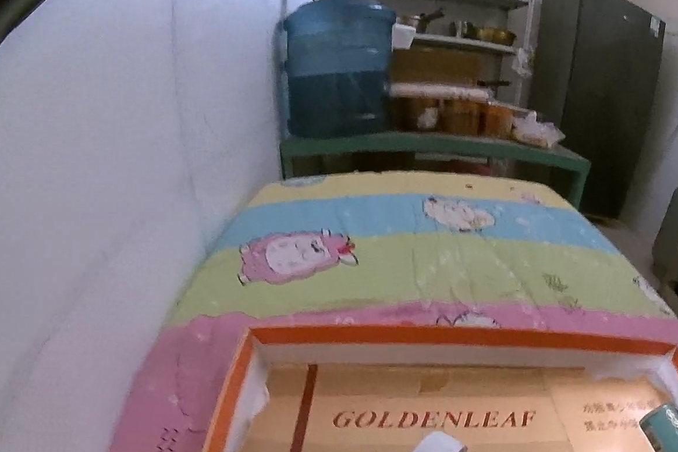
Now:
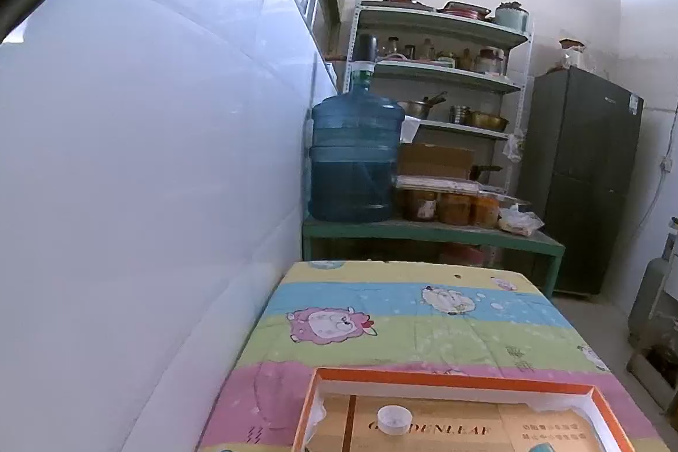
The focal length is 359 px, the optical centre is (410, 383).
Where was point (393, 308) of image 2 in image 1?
[384, 226]
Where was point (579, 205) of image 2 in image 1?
[597, 124]
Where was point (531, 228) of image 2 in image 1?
[550, 140]
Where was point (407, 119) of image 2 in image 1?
[400, 27]
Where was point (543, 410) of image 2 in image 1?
[605, 378]
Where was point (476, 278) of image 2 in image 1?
[492, 189]
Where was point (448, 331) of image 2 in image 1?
[461, 254]
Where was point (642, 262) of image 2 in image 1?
[666, 190]
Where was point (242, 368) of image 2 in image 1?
[170, 331]
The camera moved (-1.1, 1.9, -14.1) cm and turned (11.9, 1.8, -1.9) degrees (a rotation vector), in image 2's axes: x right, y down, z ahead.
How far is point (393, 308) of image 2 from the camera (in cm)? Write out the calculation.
Same point in image 1: (384, 226)
Lens distortion: too large to triangulate
Depth: about 53.1 cm
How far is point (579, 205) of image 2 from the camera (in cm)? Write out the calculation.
Same point in image 1: (597, 124)
Lens distortion: too large to triangulate
Depth: about 175.9 cm
